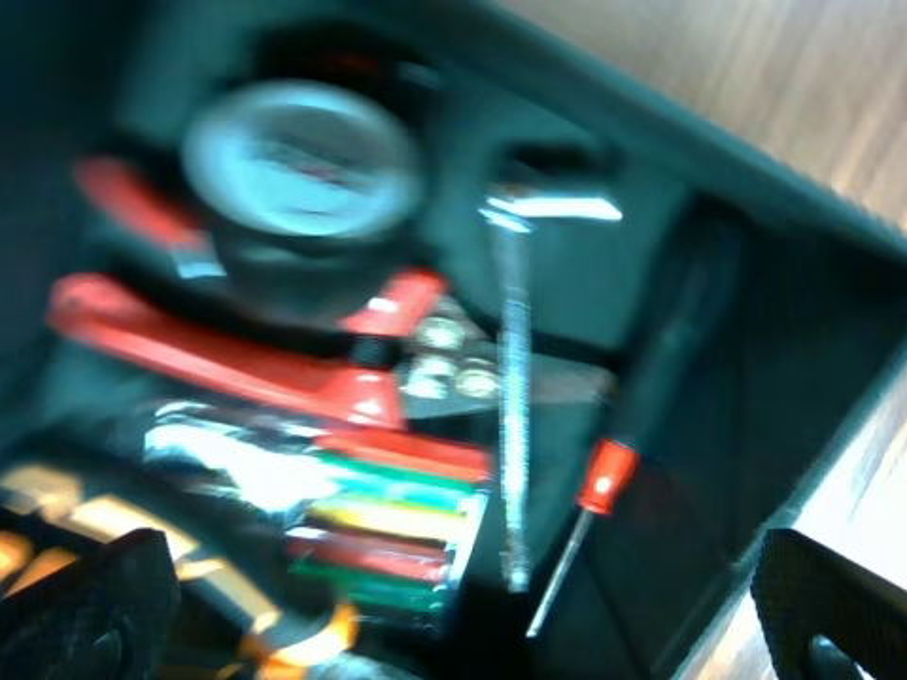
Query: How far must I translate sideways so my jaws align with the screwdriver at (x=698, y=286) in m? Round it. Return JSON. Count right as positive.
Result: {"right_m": 0.07}
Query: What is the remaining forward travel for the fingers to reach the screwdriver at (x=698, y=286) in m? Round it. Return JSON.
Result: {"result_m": 0.10}
